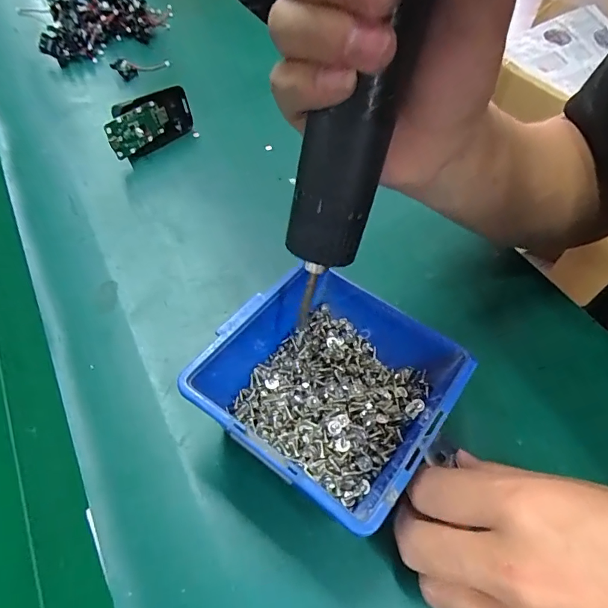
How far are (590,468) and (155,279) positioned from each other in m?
0.30

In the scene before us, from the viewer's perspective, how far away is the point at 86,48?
504mm

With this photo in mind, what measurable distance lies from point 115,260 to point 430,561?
0.28 metres

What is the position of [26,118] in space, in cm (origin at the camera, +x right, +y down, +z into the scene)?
(-26.3, -17.6, 42.0)

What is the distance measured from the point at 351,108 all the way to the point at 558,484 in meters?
0.16

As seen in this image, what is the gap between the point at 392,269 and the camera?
335mm

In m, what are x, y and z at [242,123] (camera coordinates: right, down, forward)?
(-0.066, -0.193, 0.474)

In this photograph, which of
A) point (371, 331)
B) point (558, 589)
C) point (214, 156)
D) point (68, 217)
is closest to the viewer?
point (558, 589)

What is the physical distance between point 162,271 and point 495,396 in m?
0.25

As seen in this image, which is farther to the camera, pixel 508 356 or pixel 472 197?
pixel 508 356

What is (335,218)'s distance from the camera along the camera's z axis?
184 millimetres

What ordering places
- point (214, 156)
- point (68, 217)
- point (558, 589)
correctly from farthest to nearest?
point (214, 156) > point (68, 217) > point (558, 589)

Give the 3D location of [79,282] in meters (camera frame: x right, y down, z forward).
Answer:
(-0.160, -0.015, 0.314)

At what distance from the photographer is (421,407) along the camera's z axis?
0.805 ft

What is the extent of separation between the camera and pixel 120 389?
0.27m

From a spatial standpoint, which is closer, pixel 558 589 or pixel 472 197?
pixel 558 589

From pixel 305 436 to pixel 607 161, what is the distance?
0.854 feet

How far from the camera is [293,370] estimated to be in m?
0.27

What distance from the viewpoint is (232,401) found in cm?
25.3

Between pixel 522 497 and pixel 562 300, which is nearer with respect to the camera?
pixel 522 497

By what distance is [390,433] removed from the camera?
235 millimetres

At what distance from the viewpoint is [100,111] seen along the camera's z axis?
442 mm

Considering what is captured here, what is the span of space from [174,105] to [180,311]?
0.22 metres
